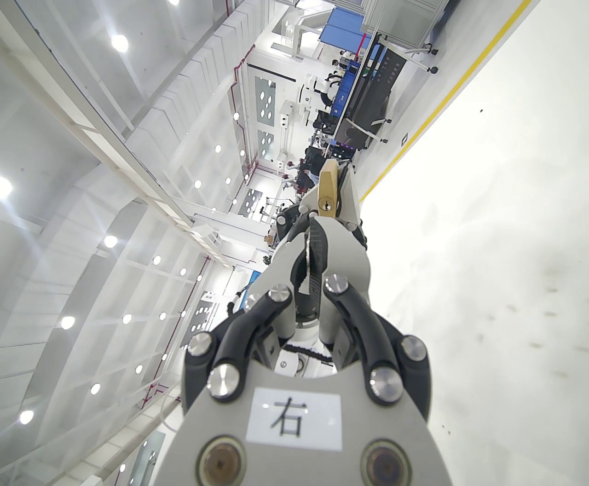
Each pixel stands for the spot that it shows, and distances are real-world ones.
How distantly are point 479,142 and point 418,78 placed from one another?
2851 millimetres

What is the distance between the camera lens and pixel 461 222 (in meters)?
0.26

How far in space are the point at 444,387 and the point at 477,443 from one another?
5.5cm

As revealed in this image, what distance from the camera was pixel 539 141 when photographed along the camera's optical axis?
18.6 cm

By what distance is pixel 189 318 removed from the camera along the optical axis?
5.98m

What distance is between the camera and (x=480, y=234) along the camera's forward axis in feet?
0.74

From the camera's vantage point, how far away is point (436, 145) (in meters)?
0.36

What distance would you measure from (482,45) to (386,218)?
1884 mm

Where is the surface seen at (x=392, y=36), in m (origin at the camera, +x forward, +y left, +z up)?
(2.243, -0.975, 2.017)

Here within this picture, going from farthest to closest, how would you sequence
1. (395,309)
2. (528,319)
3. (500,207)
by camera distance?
(395,309)
(500,207)
(528,319)

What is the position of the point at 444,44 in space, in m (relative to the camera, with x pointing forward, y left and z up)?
(1.985, -1.361, 1.726)

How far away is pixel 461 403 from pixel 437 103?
7.495ft

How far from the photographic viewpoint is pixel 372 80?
7.853ft

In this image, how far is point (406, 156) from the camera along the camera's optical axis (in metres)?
0.46

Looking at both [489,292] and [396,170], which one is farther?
[396,170]

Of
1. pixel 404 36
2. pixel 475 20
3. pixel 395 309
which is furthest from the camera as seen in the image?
pixel 404 36

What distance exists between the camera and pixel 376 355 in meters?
0.07

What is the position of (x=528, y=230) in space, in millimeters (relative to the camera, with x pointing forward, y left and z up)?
(178, -193, -3)

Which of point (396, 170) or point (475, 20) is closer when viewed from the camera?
point (396, 170)

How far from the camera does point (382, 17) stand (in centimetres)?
214.8

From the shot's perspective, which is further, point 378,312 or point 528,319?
point 378,312

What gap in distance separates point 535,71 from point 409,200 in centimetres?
22.8

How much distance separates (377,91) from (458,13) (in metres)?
0.94
